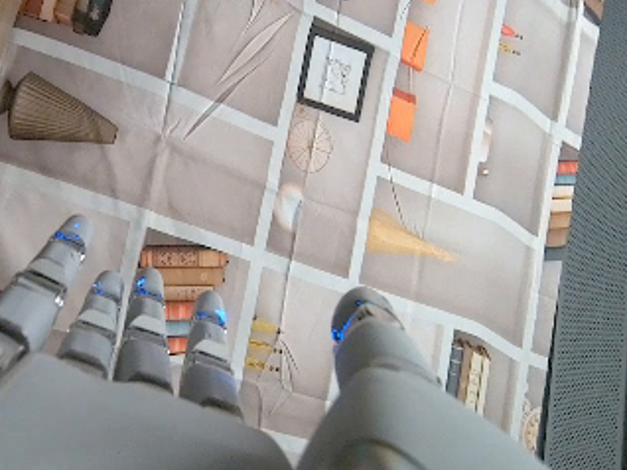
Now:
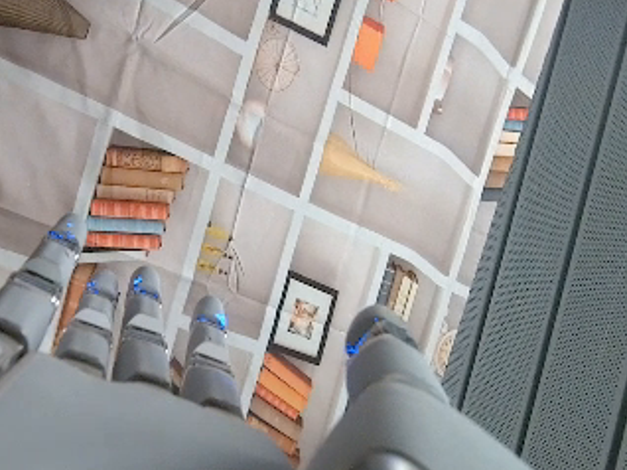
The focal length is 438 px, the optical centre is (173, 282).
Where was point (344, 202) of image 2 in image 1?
[397, 279]
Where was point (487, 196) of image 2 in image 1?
[551, 256]
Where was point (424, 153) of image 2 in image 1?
[476, 218]
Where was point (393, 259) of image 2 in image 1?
[459, 335]
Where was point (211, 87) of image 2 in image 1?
[245, 176]
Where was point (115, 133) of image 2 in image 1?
[149, 233]
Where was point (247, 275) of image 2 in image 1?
[301, 369]
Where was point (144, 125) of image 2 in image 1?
[179, 221]
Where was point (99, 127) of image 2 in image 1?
[132, 228]
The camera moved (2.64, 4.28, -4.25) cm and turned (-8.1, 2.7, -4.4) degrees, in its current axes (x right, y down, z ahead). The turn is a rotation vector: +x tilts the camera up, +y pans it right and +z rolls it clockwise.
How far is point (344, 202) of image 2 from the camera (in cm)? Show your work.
Match in image 1: (397, 279)
Lens distortion: small, but non-square pixels can throw off triangulation
Depth ≈ 65.4 cm
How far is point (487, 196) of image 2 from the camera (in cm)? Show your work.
Match in image 1: (551, 256)
Lens distortion: small, but non-square pixels can throw off triangulation
Depth ≈ 73.4 cm
